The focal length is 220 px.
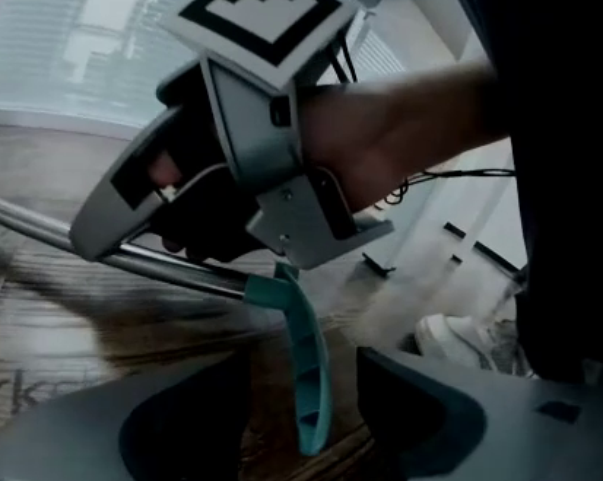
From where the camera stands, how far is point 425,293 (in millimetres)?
382

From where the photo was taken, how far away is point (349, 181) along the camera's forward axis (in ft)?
0.417

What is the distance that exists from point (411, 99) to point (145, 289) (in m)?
0.233

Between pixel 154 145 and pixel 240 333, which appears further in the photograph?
pixel 240 333

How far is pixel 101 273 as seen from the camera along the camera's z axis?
145 millimetres

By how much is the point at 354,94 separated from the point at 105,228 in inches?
6.63

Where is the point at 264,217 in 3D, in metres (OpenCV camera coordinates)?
(-0.020, -0.013, 0.120)

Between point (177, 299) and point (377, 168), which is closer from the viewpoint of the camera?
point (377, 168)

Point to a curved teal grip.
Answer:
(305,369)

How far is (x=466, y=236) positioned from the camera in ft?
2.846

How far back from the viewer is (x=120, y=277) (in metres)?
0.152

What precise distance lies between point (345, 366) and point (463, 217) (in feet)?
9.297

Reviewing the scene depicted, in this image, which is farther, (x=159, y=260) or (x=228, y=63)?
(x=159, y=260)

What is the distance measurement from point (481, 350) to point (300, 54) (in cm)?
30.5

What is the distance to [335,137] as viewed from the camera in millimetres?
116

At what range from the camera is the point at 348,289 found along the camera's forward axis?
0.287 meters

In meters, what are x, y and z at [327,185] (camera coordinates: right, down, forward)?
(0.015, -0.032, 0.124)

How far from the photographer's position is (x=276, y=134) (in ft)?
0.330
